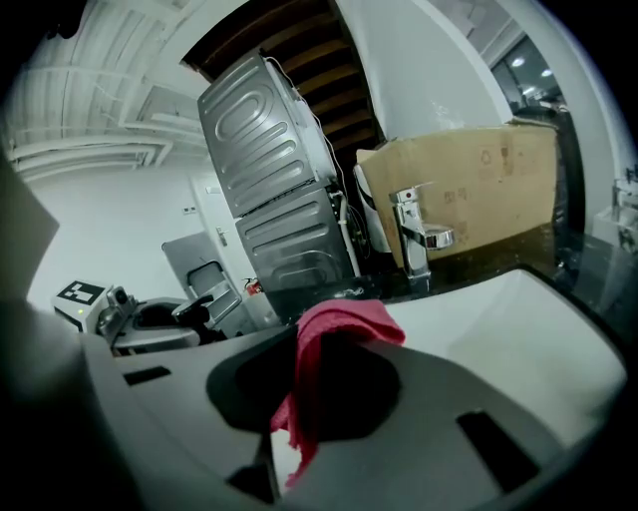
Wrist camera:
Q1. How far into the scene is the cloth at 334,317, counting from the camera? (in inches)
A1. 3.5

Q2. How far into the scene is the point at 281,247, counting from the camera? (in inches)
A2. 27.3

Q3. How far into the scene is the point at 375,123, counting from the camera? (in inches)
A3. 58.9

Q4. How far into the scene is the point at 348,115, counting from the camera? (in inches)
A4. 55.7

Q5. How far into the scene is the point at 286,311, counting from the camera? (in inches)
A5. 13.2

Q6. How far into the scene is the point at 306,232, counting from the camera? (in inches)
A6. 24.9

Q7. The cloth at 334,317 from the point at 348,115, distance? (in inches)
A7. 87.3

Q8. Which sits further from the lens, the point at 240,247 or the point at 378,276?
A8. point at 240,247

